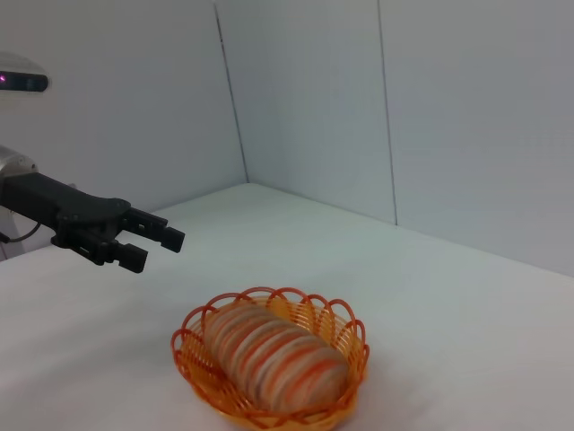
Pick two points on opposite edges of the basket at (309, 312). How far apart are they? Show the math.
Real size ≈ 14.1 cm
Opposite edges: (174, 359), (367, 359)
Size in pixels = 367 - 174 = 193 px
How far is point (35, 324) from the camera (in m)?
0.598
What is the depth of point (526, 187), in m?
0.526
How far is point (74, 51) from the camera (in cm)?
80.7
